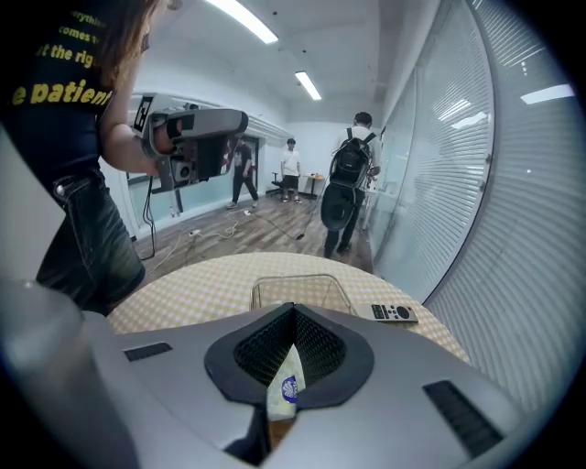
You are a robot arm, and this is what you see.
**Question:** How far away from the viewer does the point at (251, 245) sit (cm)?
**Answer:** 195.5 centimetres

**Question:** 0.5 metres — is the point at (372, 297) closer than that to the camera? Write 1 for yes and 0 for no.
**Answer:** 1

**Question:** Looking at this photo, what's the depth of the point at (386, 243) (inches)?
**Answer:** 51.9 inches

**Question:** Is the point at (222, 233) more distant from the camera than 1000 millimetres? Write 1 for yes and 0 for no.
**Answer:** 1

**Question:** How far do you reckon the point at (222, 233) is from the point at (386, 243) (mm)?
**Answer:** 2345 millimetres

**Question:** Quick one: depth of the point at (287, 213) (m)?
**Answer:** 3.074 metres

